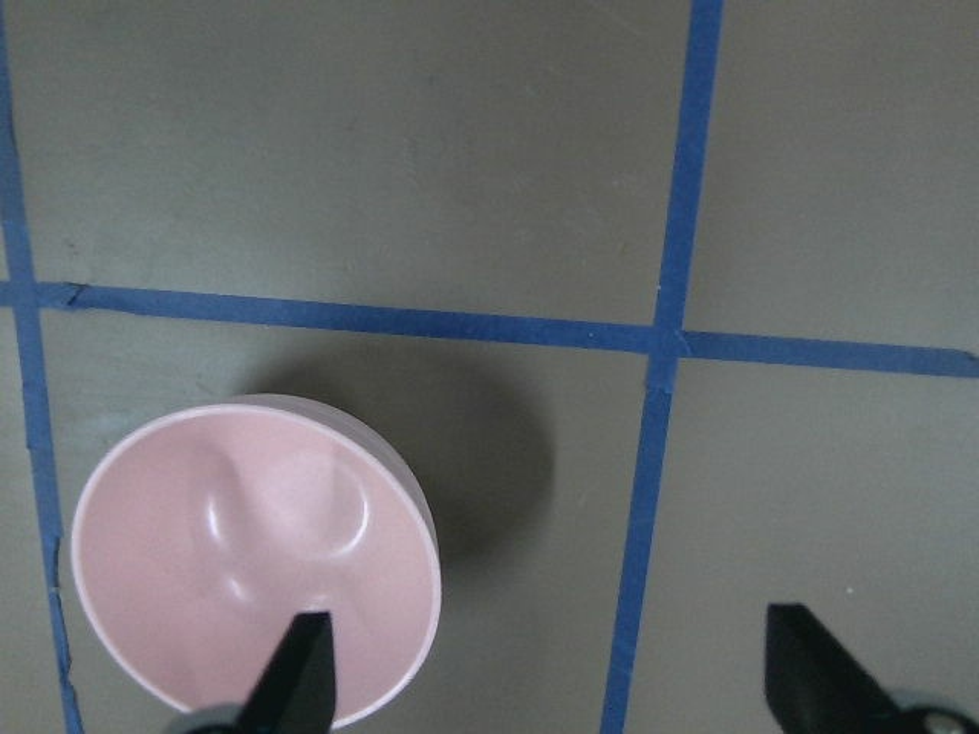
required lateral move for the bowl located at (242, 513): left
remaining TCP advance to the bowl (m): 0.11
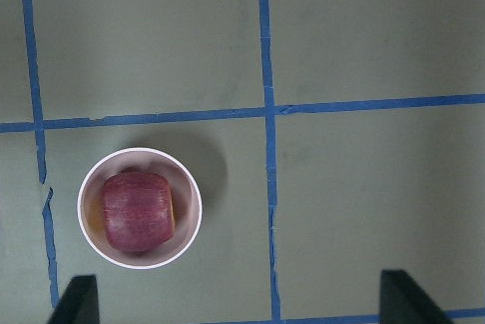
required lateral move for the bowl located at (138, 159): left
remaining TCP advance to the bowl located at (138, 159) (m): 0.31
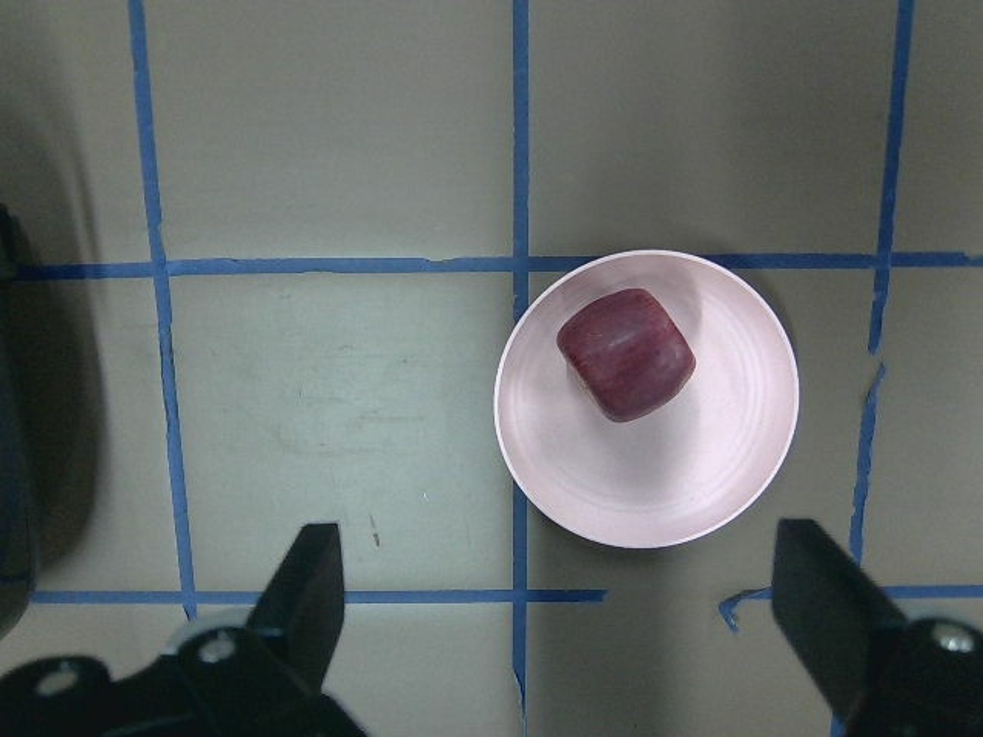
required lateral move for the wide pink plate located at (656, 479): right
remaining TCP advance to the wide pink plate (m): 0.32
